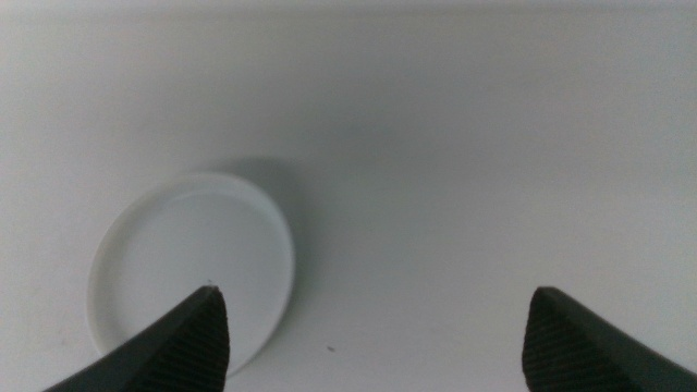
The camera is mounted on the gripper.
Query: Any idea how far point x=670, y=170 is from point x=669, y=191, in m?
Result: 0.019m
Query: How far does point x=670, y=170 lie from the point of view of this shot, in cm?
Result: 40.6cm
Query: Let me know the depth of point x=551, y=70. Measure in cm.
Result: 46.1cm
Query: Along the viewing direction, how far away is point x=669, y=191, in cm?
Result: 39.9cm
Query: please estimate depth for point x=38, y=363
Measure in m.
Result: 0.439m
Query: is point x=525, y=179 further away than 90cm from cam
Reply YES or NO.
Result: NO
